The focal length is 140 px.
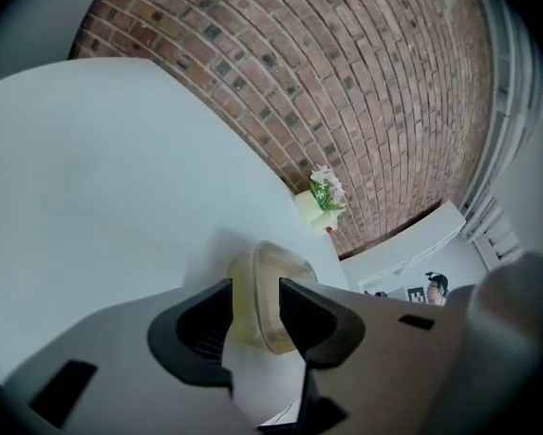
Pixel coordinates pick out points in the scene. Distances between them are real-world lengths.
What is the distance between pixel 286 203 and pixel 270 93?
0.340 meters

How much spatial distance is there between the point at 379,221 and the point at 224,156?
112.4cm

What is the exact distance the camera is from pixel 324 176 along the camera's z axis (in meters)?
0.482

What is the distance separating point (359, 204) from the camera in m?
0.759

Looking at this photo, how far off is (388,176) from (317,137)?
19.01 inches

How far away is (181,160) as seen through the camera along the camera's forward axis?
0.179 m

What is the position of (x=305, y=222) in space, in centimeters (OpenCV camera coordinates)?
(12.8, 2.0, 54.1)

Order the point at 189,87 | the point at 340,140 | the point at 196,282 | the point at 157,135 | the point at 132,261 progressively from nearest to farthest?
1. the point at 132,261
2. the point at 196,282
3. the point at 157,135
4. the point at 189,87
5. the point at 340,140

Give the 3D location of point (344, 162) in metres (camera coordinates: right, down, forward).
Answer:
(0.305, -0.223, 0.542)

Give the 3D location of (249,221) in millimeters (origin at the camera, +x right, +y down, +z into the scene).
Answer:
(-40, 8, 256)

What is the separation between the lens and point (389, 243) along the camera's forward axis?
1.036 metres

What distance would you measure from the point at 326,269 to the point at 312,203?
0.820 feet

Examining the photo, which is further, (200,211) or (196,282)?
(200,211)

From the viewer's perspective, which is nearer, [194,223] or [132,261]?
[132,261]

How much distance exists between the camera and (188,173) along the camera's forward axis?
18.1cm

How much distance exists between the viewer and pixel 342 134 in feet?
1.464

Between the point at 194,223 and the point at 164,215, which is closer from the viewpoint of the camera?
the point at 164,215

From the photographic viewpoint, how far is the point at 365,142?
47.7cm

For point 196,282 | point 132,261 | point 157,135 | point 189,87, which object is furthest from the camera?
point 189,87

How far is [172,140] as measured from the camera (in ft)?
0.574

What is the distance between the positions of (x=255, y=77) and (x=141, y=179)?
0.397 m

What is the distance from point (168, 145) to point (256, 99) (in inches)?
12.33

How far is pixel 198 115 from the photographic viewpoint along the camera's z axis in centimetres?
26.4
